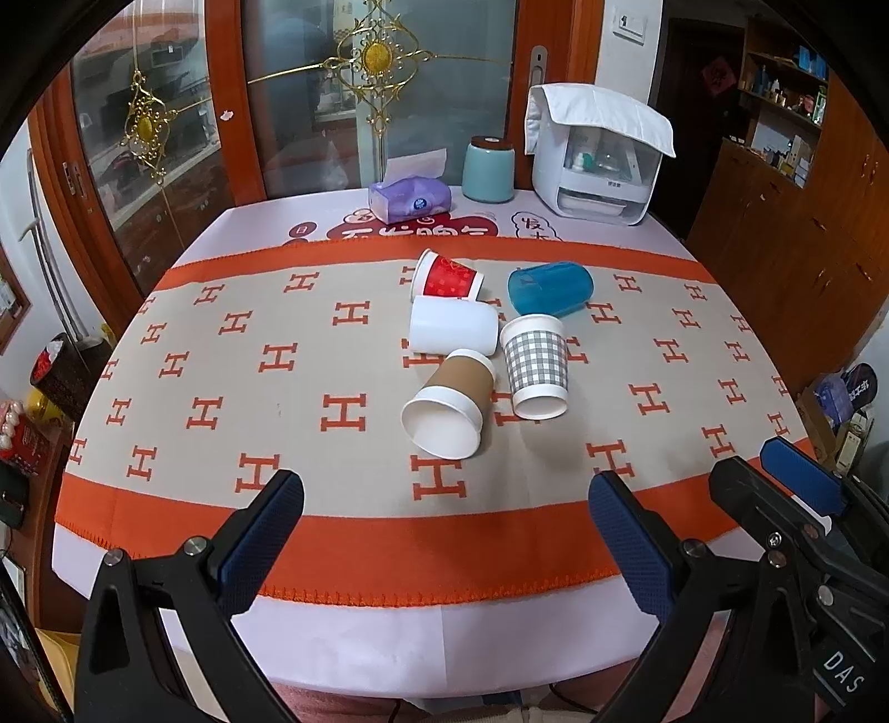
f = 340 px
Operator: If the cloth located at <602, 113> were shoved to the left across the picture, would it head toward the edge or the middle?
Robot: the middle
Operator: If you extend the line from the blue plastic cup located at <550, 287> through the purple tissue pack beyond the purple tissue pack, does it keep heading right or left horizontally?
Robot: left
Operator: If an editor dragged the two together until they overlapped, respecting occlusion by depth, which of the red cup located at <449, 276> or the teal jar would get covered?
Robot: the teal jar
Operator: If the arm drove the camera straight at either of the blue plastic cup located at <550, 287> or the teal jar at the same speed, which would leave more time to stop before impact?
Robot: the teal jar
Operator: From the camera's view, which side of the purple tissue pack faces away from the blue plastic cup located at <550, 287>, left or right, so a sideways reach there won't hit the blue plastic cup located at <550, 287>?
Robot: left
